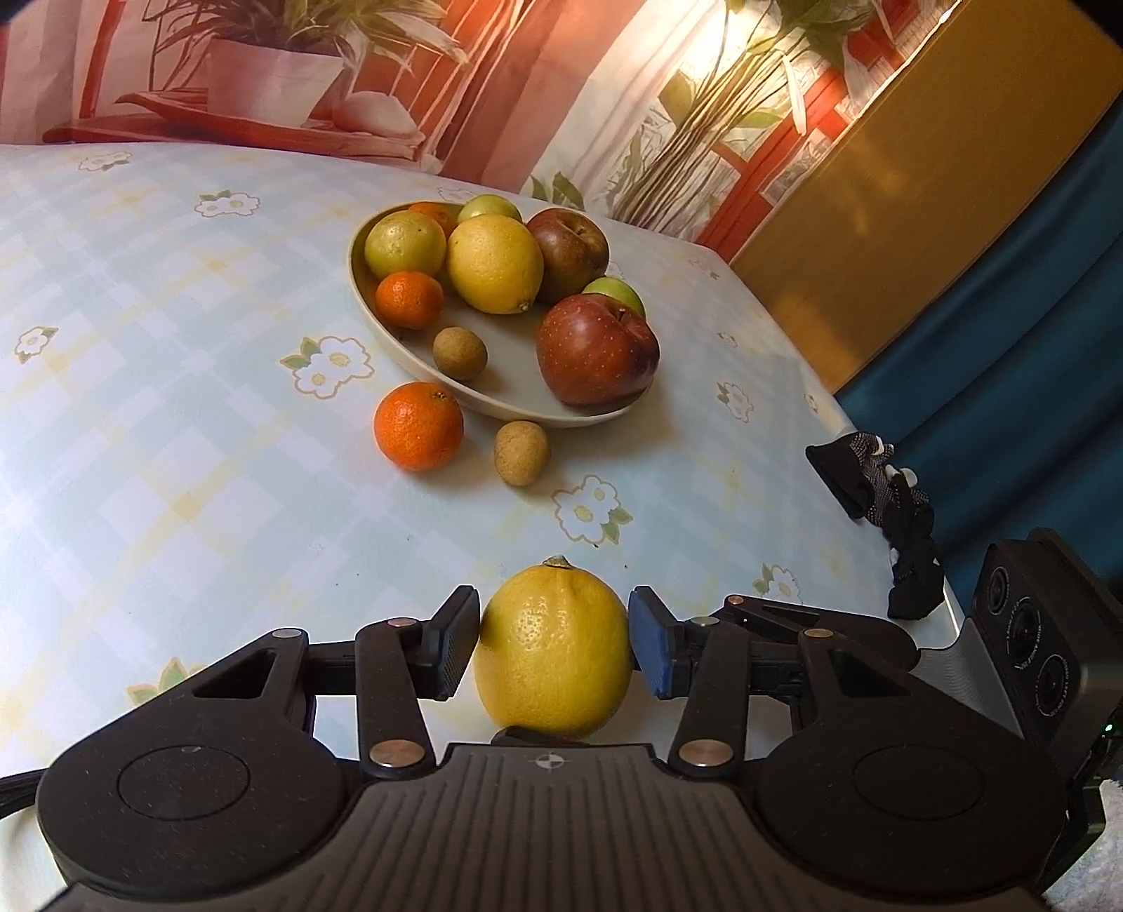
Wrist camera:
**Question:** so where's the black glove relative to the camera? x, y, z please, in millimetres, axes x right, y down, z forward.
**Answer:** 301, 16, 416

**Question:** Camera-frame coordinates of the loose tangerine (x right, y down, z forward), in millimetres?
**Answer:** -52, -19, 204

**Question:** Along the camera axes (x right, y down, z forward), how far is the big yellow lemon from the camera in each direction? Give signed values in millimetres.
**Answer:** 1, 54, 135

